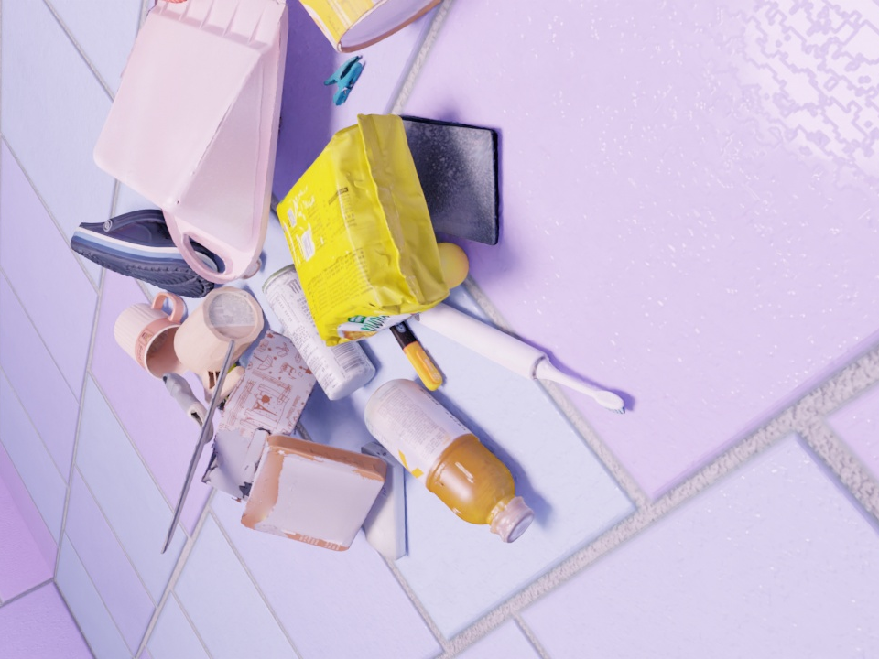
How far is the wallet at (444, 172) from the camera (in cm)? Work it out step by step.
Opposite edges: (450, 121), (450, 237)
Actual size ≈ 9.8 cm
Apparent size = 237 - 121 = 116 px
Focal length ≈ 840 px
Distance from the camera = focal length * actual size / apparent size = 840 * 9.8 / 116 = 71.0 cm
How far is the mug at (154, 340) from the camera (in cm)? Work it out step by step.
Opposite edges: (161, 291), (161, 378)
Actual size ≈ 12.5 cm
Apparent size = 378 - 291 = 87 px
Distance from the camera = focal length * actual size / apparent size = 840 * 12.5 / 87 = 120.7 cm
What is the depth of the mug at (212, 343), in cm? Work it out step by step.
Opposite edges: (250, 292), (184, 369)
Actual size ≈ 12.5 cm
Apparent size = sqrt((250 - 184)^2 + (369 - 292)^2) = 101 px
Distance from the camera = focal length * actual size / apparent size = 840 * 12.5 / 101 = 104.0 cm
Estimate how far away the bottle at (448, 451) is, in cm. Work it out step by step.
Opposite edges: (374, 391), (525, 531)
Actual size ≈ 19.2 cm
Apparent size = sqrt((525 - 374)^2 + (531 - 391)^2) = 206 px
Distance from the camera = focal length * actual size / apparent size = 840 * 19.2 / 206 = 78.3 cm
